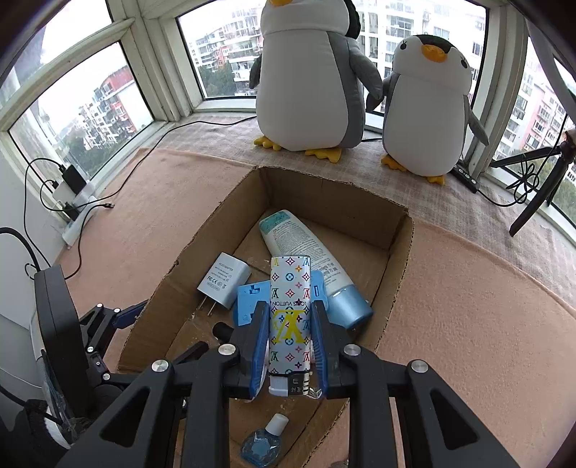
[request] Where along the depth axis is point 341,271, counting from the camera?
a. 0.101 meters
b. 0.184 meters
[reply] b
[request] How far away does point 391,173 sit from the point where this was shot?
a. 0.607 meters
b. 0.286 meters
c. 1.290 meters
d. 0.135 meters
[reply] b
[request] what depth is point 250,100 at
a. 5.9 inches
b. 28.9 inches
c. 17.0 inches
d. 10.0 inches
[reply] c
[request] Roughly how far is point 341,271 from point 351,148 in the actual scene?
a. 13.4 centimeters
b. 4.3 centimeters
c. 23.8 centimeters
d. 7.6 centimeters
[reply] c
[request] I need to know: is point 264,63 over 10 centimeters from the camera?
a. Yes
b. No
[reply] a
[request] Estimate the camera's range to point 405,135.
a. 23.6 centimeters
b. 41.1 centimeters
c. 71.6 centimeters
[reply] a
